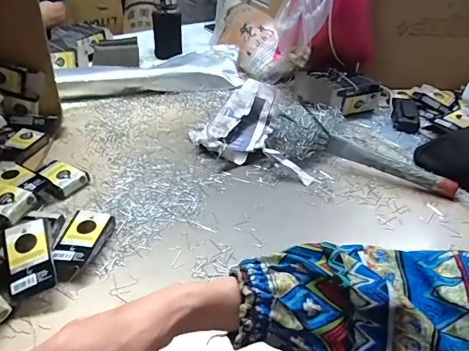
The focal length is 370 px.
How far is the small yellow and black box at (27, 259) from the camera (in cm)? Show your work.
Edge pixels: (20, 223), (34, 295)
True size ≈ 8.8 cm
Size in pixels = √((34 − 20)² + (295 − 223)²) = 73 px
Distance = focal length × true size ÷ size in pixels = 370 × 8.8 ÷ 73 = 44.6 cm
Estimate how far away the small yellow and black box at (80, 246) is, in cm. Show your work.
Edge pixels: (107, 213), (59, 282)
True size ≈ 11.1 cm
Size in pixels = √((107 − 59)² + (282 − 213)²) = 84 px
Distance = focal length × true size ÷ size in pixels = 370 × 11.1 ÷ 84 = 48.9 cm
